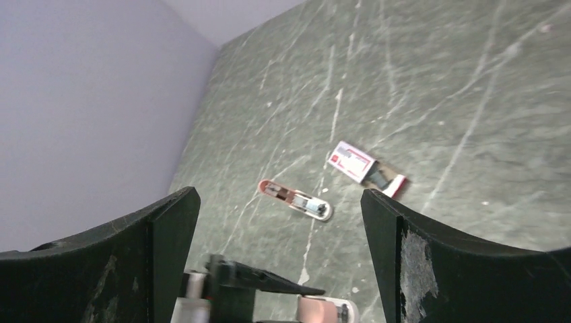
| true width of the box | 4cm |
